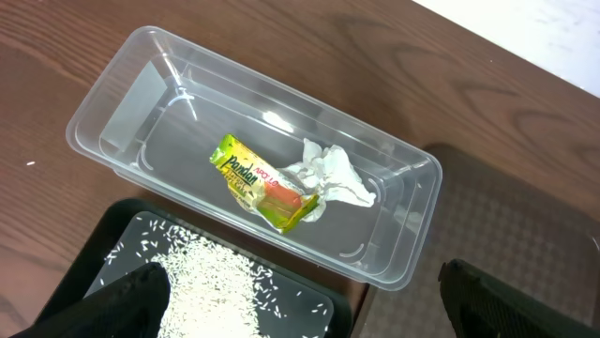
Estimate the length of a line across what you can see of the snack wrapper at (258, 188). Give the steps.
True size ≈ 5.4 cm
Opposite edges: (245, 208), (273, 168)
Size in pixels = √((273 − 245)² + (208 − 168)²) = 49 px
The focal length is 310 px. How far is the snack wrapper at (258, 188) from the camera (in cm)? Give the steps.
Depth = focal length × true size ÷ size in pixels = 310 × 5.4 ÷ 49 = 34.2 cm
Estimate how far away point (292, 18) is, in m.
0.435
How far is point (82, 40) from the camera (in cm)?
38.5
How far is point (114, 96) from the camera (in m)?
0.282
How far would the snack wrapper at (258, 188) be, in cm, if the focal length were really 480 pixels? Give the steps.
Depth = focal length × true size ÷ size in pixels = 480 × 5.4 ÷ 49 = 52.9 cm
